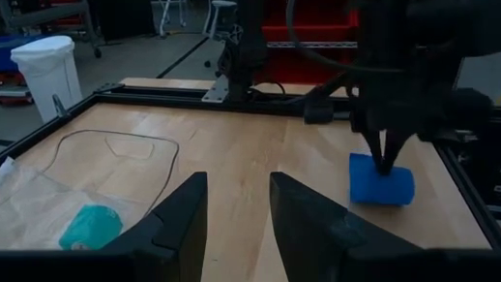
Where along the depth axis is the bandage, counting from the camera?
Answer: 40.3 cm
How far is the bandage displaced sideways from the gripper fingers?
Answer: right: 20.7 cm
